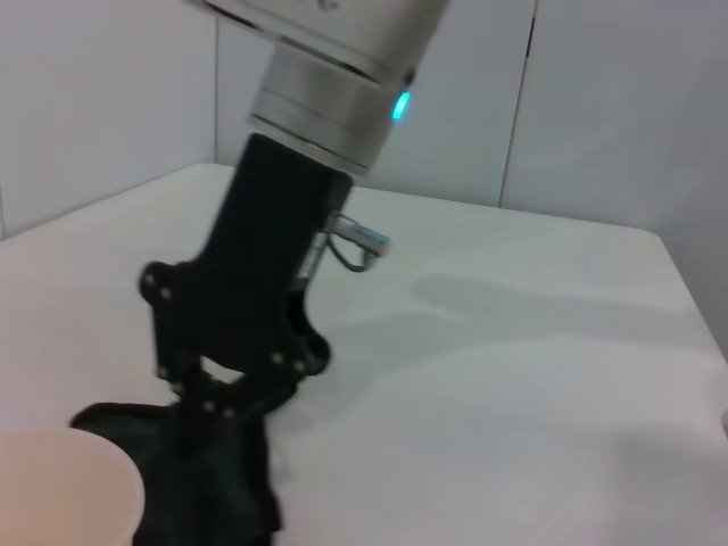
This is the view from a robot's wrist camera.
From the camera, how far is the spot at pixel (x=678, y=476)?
38.5 centimetres

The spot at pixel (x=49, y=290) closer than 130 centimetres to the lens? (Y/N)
Y

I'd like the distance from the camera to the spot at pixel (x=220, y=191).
81.1 centimetres

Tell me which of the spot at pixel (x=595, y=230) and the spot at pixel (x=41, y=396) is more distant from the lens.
the spot at pixel (x=595, y=230)

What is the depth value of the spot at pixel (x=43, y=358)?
43.0 centimetres

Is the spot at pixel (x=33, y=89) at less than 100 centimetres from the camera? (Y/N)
Y

